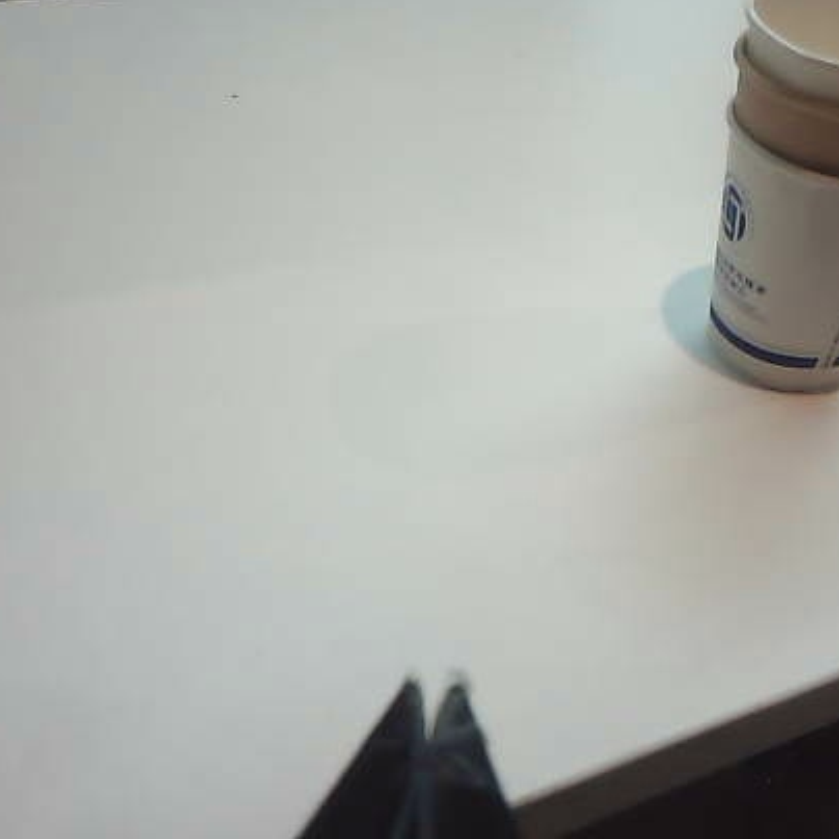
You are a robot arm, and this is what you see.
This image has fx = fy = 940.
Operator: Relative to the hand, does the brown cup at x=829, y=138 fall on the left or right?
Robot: The answer is right.
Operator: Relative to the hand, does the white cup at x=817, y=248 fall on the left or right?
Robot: The answer is right.
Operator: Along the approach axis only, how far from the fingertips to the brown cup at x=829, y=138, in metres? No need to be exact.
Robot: 0.19 m forward.
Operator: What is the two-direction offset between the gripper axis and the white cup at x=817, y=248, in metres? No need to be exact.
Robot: The gripper should go 0.09 m right and 0.03 m down.
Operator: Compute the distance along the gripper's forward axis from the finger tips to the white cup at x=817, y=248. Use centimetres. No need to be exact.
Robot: 19 cm ahead.
